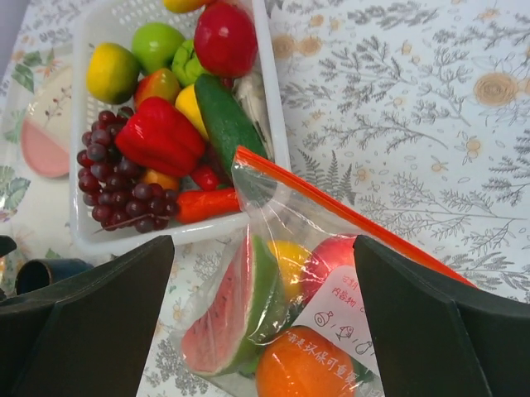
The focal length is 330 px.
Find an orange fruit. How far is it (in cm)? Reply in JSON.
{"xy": [301, 365], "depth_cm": 23.0}
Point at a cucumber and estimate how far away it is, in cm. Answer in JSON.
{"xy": [228, 126], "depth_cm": 32.0}
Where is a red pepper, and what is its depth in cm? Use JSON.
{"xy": [159, 140], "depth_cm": 34.5}
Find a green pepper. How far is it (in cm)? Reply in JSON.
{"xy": [186, 66], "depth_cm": 40.4}
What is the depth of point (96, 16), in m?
0.438
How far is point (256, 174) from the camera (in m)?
0.259
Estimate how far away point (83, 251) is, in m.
0.358
